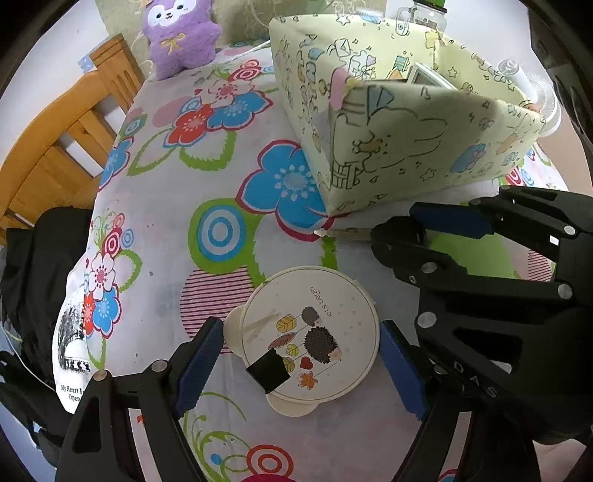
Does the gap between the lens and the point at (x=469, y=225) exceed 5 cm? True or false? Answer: True
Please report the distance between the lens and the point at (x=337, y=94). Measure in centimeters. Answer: ~7.0 cm
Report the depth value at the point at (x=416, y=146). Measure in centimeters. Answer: ~9.4 cm
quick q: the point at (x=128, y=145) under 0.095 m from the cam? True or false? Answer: False
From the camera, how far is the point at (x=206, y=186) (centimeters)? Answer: ~16.7 cm
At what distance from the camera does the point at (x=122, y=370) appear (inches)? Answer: ~4.8 in
